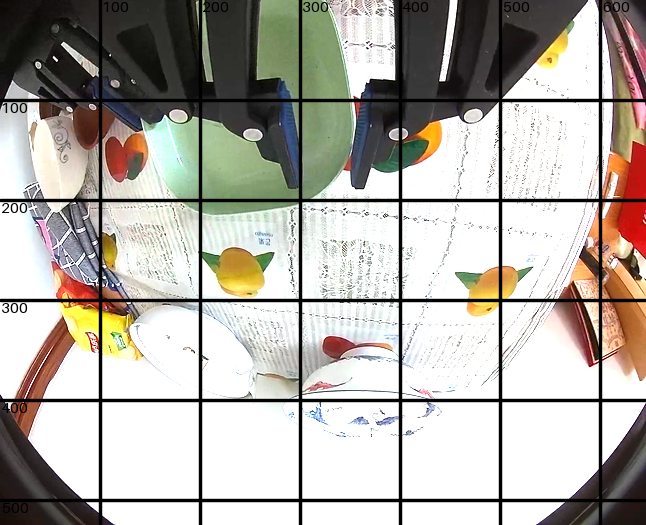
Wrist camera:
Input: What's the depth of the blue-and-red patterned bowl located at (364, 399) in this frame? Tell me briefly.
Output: Depth: 29.6 cm.
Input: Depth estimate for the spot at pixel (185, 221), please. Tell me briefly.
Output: Looks like 21.3 cm.
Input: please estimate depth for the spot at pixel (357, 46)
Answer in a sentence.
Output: I'd estimate 12.0 cm.
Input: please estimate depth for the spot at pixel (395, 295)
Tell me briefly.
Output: Roughly 22.0 cm.
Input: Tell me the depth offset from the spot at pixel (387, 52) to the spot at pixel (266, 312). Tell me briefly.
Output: Approximately 14.2 cm.
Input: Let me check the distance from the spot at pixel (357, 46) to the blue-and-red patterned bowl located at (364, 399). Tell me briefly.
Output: Roughly 38.6 cm in a straight line.
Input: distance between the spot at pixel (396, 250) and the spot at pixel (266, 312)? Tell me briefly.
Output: approx 15.5 cm
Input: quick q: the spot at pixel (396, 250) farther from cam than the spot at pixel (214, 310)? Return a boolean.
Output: false
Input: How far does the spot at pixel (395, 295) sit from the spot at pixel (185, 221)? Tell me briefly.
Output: 21.1 cm or so.
